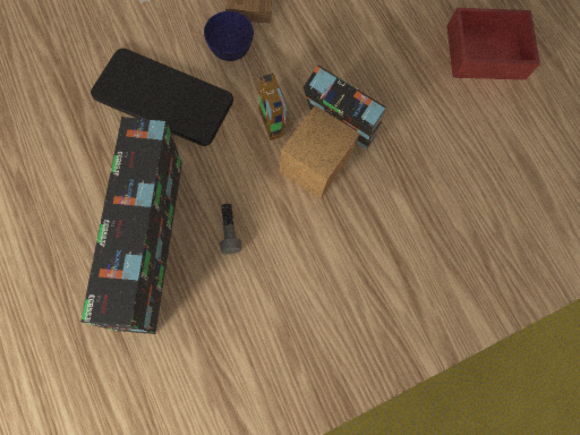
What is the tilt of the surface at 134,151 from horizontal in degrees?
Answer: 0°
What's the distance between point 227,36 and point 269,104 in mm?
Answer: 152 millimetres
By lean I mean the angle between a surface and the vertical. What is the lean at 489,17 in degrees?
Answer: 1°
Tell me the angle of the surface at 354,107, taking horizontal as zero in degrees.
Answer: 18°
